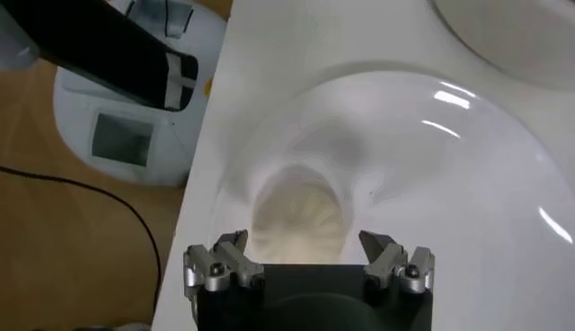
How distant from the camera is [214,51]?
0.842 meters

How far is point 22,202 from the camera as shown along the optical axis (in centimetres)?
104.5

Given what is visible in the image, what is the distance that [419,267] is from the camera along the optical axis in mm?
154

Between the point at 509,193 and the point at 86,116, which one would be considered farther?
the point at 86,116

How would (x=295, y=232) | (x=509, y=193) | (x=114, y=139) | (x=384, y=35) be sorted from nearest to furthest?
(x=295, y=232) → (x=509, y=193) → (x=384, y=35) → (x=114, y=139)

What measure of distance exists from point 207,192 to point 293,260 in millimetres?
110

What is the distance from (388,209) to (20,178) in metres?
1.329

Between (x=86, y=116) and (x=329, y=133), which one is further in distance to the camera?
(x=86, y=116)

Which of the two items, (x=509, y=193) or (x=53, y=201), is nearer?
(x=509, y=193)

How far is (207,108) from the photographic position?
0.971ft

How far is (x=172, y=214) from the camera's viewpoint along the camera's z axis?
39.92 inches

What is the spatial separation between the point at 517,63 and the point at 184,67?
30.11 inches

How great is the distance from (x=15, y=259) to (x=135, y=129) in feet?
2.296

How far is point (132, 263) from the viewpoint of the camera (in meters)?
1.001

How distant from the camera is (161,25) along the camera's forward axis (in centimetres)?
94.7

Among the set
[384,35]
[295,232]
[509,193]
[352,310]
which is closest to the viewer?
[352,310]

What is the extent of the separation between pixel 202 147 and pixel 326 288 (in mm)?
194

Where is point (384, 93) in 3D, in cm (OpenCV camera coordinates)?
(8.5, -6.7, 26.9)

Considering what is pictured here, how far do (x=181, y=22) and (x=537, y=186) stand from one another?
3.244 feet

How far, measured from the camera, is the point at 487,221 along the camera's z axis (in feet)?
0.872

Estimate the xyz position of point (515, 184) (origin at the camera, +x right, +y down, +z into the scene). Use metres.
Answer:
(0.202, 0.016, 0.262)

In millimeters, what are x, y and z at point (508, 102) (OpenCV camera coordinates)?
(215, -63, 288)

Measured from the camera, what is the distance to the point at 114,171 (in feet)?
2.765
